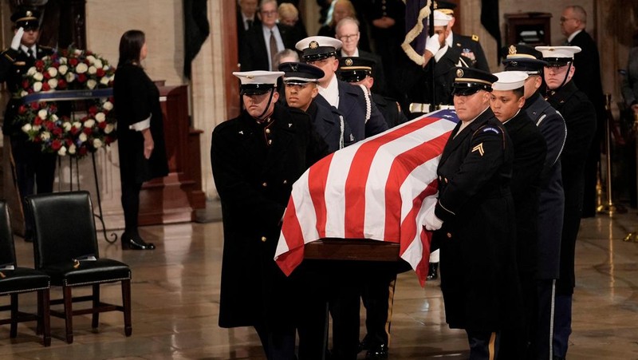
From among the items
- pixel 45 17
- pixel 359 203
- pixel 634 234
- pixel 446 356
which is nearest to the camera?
pixel 359 203

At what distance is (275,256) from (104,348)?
316 centimetres

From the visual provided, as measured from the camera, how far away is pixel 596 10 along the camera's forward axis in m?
24.7

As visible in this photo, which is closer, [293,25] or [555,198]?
[555,198]

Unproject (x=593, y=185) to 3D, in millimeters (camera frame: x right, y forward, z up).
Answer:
(2575, 21594, -52)

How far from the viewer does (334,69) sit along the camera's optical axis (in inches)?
490

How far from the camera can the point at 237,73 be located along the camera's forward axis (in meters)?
10.7

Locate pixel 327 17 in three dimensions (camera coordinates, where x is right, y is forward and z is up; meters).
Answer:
(0.10, 27.50, 1.93)

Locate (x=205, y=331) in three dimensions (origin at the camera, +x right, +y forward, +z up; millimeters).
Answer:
(-673, 13656, -898)

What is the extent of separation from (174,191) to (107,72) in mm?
2339

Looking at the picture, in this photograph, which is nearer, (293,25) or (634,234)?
(634,234)

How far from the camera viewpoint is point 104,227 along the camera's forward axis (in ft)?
66.9

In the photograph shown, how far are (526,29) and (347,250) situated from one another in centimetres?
1544

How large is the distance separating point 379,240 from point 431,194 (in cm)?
57

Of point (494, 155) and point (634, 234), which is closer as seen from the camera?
point (494, 155)

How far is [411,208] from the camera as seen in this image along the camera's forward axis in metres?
9.73

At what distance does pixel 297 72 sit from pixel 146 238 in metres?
9.28

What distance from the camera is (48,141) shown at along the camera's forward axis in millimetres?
19406

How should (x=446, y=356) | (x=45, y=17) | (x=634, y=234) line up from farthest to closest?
(x=45, y=17) > (x=634, y=234) > (x=446, y=356)

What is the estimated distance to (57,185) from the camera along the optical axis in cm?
2098

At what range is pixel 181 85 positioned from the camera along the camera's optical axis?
22.2 m

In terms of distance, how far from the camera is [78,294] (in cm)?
1602

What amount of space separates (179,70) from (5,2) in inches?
87.4
